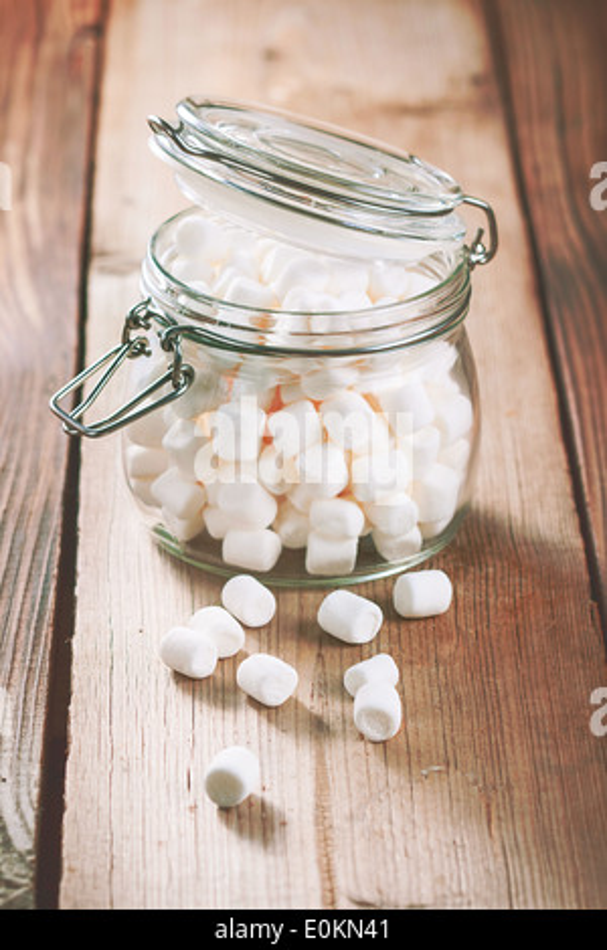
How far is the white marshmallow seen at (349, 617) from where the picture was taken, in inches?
Approximately 21.3 inches
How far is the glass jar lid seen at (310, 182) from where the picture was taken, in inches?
Approximately 21.2 inches
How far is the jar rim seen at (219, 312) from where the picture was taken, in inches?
Approximately 21.3 inches
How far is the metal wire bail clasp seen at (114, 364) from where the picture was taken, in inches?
Approximately 21.8 inches
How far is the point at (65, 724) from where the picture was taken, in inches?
Approximately 20.9 inches
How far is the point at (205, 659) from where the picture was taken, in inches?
Approximately 20.9 inches
